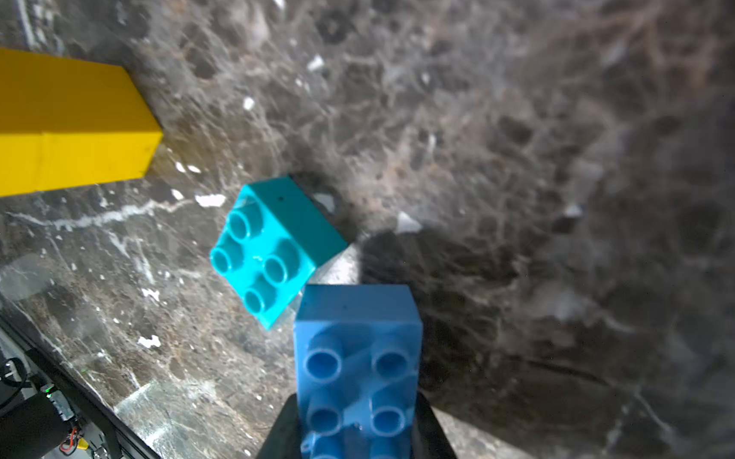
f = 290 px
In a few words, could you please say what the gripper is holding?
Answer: A blue studded toy brick
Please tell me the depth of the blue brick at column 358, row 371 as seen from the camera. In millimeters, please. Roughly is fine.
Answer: It's roughly 72 millimeters from the lens.
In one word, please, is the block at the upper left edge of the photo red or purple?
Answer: Yellow
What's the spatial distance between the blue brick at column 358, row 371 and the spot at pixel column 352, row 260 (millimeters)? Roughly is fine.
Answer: About 34 millimeters, straight-line.
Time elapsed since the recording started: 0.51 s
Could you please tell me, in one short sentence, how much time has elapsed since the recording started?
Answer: 0.51 s have elapsed since the recording started.
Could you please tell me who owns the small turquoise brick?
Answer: Can't tell from the photo
